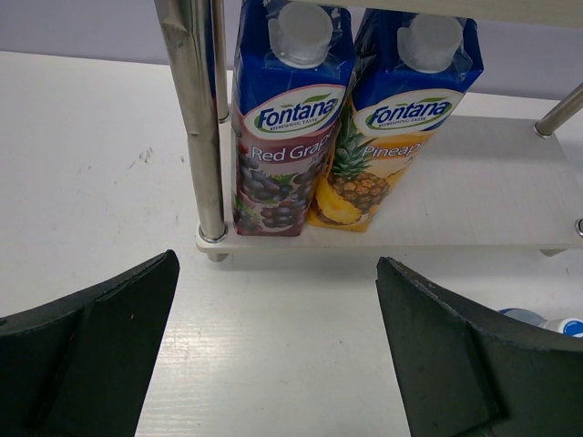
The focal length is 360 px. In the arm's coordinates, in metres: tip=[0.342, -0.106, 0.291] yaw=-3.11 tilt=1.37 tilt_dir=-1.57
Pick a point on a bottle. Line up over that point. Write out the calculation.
Bottle: pixel (294, 59)
Going straight down, the gripper lands at: (246, 353)
Gap right in the picture ~ 0.005 m
Gap up in the picture ~ 0.110 m
Picture right, in the arm's axes = (cos(yaw), sin(yaw)) = (cos(-3.11), sin(-3.11)) = (-1.000, -0.032)
Picture up, in the arm's axes = (-sin(yaw), cos(yaw)) = (0.032, -1.000)
Move = gap right * picture right + gap up * picture up = 0.005 * (-1.000, -0.032) + 0.110 * (0.032, -1.000) = (-0.001, -0.110) m
New position = tip + move = (0.342, -0.106) + (-0.001, -0.110) = (0.341, -0.216) m
Length of the move = sqrt((-0.001)**2 + (-0.110)**2) = 0.110 m
Lined up already (within 0.02 m)? 0.110 >= 0.02, so no
